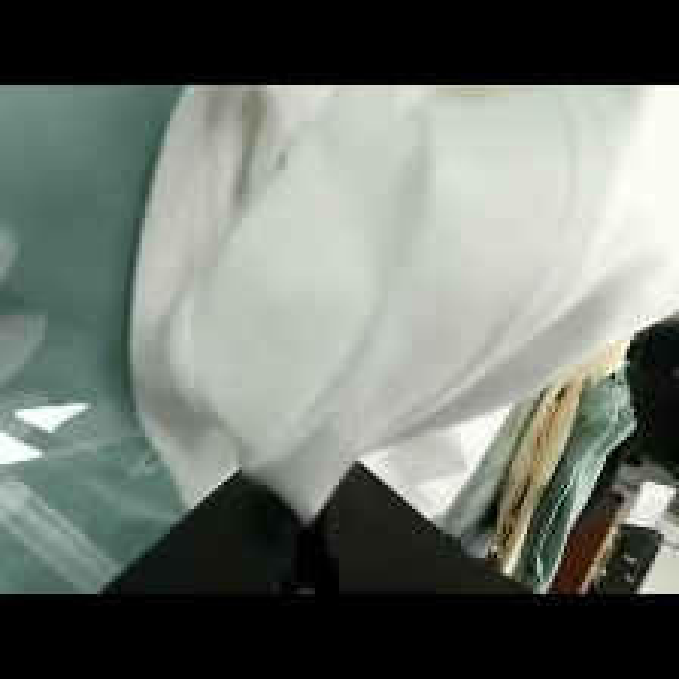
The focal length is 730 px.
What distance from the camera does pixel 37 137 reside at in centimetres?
13.3

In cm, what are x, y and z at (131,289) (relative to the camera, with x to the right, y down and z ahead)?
(-4.3, -1.4, 16.9)

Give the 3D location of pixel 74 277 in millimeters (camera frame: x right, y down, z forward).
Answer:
(-51, -16, 154)

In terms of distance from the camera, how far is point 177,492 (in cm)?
21.7

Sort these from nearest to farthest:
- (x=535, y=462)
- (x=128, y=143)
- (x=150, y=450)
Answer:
(x=128, y=143), (x=150, y=450), (x=535, y=462)

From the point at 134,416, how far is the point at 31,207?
6.7cm

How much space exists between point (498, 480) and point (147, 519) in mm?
545

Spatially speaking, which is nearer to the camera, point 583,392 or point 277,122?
point 277,122

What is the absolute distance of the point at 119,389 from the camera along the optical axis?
0.18 metres

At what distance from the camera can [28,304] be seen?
0.15 metres

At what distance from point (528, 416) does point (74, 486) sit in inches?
22.81

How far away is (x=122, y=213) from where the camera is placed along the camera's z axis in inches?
6.18

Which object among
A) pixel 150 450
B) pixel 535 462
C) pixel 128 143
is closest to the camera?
pixel 128 143

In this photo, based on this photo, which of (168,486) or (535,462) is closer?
(168,486)

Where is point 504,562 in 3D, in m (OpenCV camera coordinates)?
(0.185, 0.208, 0.716)

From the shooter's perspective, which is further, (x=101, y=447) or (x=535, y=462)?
(x=535, y=462)

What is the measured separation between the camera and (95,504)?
18.9 centimetres

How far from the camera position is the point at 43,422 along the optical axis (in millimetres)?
163

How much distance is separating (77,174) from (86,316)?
3.3 centimetres

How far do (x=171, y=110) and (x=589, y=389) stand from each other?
647 mm

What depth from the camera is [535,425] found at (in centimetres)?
70.8

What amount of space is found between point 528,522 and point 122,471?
595 mm

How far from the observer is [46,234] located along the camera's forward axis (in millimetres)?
143
